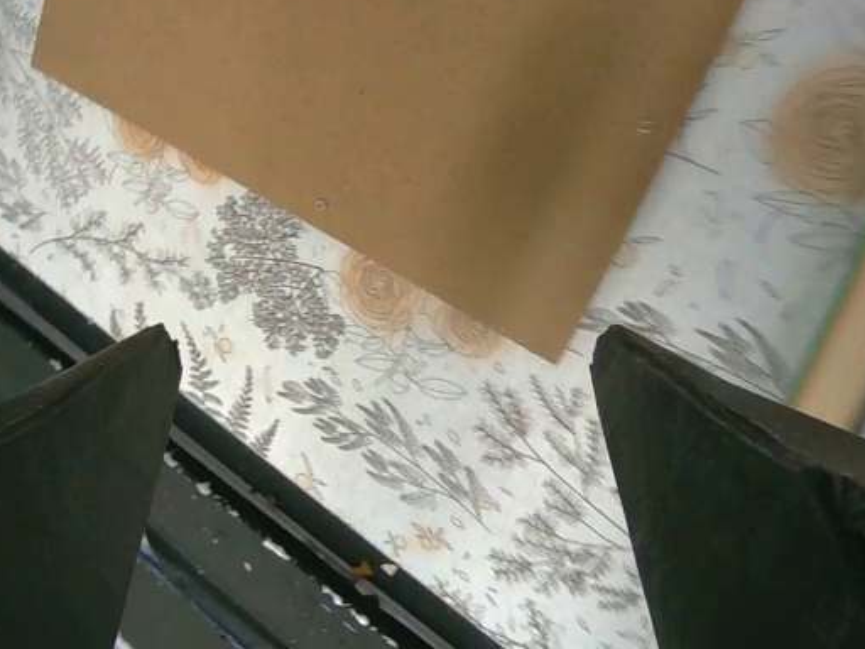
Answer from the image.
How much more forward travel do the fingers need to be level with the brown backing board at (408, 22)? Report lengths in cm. Approximately 16.8 centimetres.
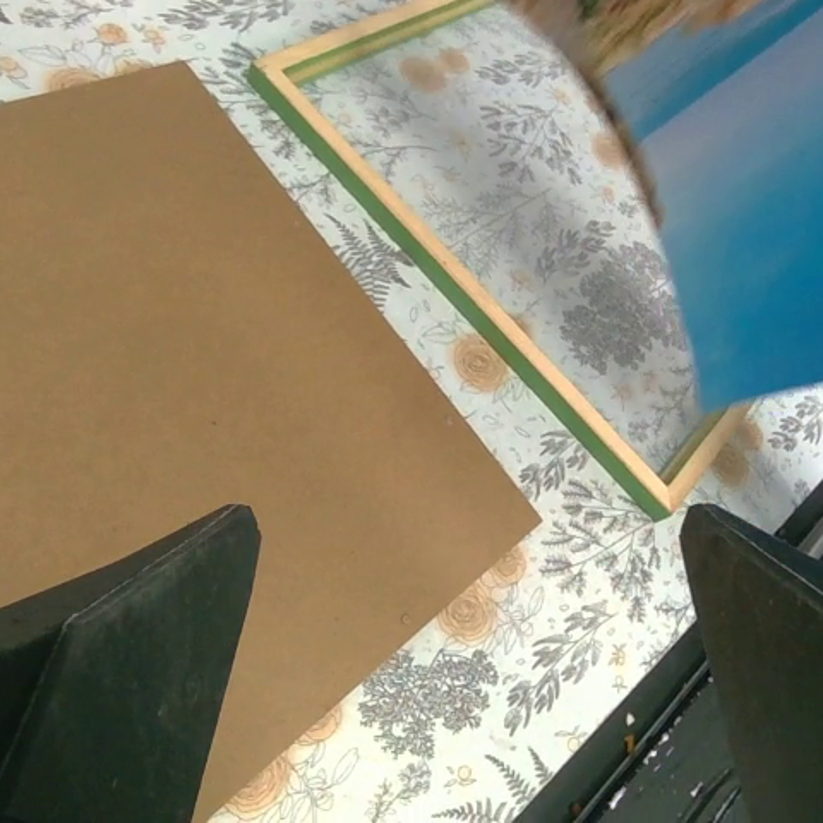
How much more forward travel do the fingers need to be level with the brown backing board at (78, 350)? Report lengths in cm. Approximately 21.1 centimetres.
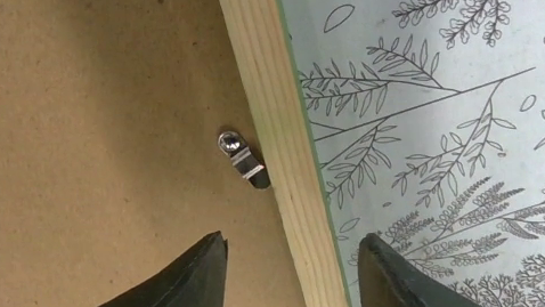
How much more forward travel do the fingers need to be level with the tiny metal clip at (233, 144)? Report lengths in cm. Approximately 3.2 centimetres.
